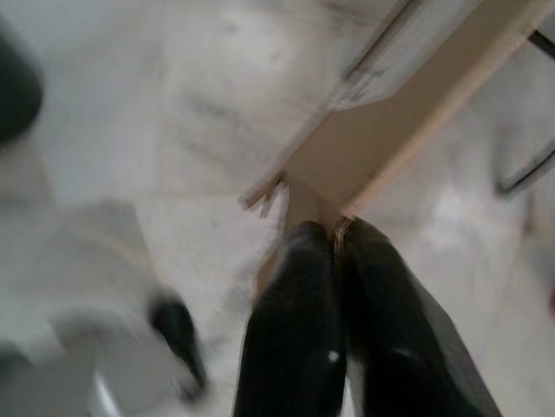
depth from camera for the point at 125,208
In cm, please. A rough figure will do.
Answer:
around 64 centimetres
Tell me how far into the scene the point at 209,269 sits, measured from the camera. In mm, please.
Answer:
around 667 millimetres
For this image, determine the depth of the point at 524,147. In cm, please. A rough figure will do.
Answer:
around 89 centimetres
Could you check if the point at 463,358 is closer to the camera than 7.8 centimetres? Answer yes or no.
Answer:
yes
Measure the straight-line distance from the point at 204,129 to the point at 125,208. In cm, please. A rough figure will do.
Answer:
around 21 centimetres
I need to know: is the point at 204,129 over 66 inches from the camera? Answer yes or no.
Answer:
no
